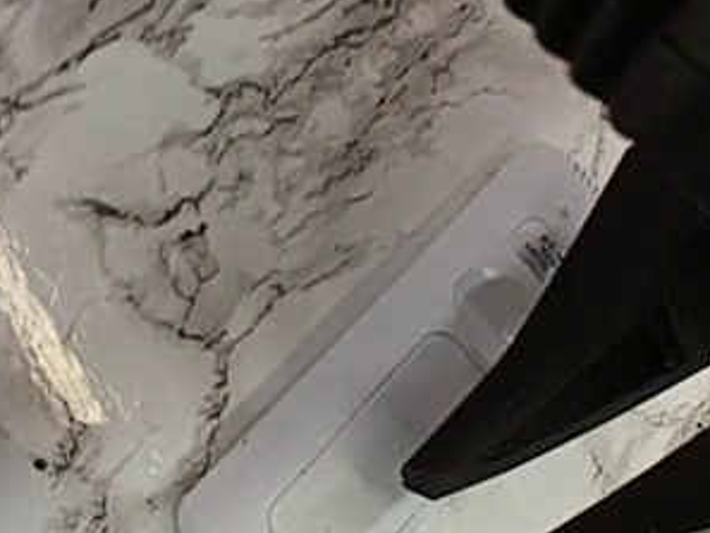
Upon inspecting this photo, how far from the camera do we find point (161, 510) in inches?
6.77

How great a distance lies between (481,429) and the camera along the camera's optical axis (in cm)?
15.1

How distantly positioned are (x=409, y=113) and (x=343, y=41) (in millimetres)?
26

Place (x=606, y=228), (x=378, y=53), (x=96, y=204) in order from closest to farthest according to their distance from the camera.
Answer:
(x=606, y=228), (x=96, y=204), (x=378, y=53)

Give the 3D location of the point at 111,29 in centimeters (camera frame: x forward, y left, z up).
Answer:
(17.3, 5.6, 5.3)

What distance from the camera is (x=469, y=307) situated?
0.186 metres

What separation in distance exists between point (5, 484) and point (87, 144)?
76 mm

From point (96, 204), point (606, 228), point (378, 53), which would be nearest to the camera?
point (606, 228)

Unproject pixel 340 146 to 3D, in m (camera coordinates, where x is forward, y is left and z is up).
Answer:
(0.198, 0.004, 0.029)

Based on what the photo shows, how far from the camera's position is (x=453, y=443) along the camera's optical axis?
154 millimetres

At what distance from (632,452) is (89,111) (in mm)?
185

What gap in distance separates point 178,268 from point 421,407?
0.203ft

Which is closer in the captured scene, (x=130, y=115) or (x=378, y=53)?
(x=130, y=115)

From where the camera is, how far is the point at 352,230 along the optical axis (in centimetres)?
19.8

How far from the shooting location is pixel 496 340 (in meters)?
0.188

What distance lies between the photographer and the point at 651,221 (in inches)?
5.33

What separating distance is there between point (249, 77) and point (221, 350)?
0.065 meters

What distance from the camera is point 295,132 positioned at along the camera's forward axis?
0.193 meters

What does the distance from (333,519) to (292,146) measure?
0.285 feet

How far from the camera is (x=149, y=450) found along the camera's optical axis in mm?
172

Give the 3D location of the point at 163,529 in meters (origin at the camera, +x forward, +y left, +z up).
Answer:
(0.172, 0.042, -0.059)

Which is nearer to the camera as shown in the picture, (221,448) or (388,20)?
(221,448)
